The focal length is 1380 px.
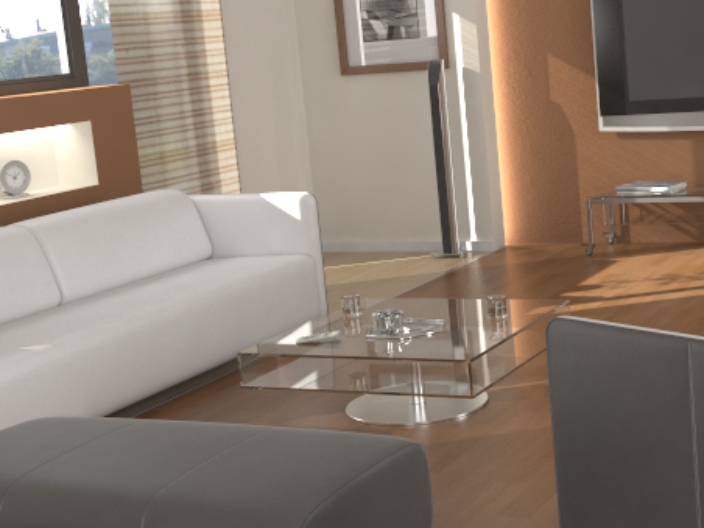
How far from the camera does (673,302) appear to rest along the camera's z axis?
6350 mm

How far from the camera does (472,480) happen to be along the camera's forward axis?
4.19 metres

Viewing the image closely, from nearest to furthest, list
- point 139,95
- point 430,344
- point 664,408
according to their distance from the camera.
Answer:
1. point 664,408
2. point 430,344
3. point 139,95

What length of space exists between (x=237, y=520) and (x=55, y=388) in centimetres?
191

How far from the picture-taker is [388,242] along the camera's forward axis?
28.2 ft

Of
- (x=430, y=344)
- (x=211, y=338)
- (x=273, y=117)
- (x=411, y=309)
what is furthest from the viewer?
(x=273, y=117)

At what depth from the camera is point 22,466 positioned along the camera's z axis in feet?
11.9

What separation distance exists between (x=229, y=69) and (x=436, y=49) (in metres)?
1.23

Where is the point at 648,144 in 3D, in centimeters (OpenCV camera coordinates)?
(173, -70, 793)

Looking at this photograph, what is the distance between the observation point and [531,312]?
5.05 meters

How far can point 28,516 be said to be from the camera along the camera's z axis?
3440mm

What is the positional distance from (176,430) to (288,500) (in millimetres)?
709

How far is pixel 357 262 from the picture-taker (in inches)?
328

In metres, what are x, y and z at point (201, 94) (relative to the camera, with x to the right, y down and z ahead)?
(-0.83, -0.94, 7.78)

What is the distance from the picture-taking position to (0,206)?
635 centimetres

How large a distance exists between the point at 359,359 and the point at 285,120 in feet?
13.5

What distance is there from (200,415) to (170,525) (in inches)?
80.2

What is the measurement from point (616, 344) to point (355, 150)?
560cm

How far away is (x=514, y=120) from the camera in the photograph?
27.3 ft

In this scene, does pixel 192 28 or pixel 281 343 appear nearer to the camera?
pixel 281 343

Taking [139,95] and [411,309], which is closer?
[411,309]

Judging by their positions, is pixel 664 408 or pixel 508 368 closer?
pixel 664 408

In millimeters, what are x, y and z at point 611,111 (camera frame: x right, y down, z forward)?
(1503, -886, 7912)
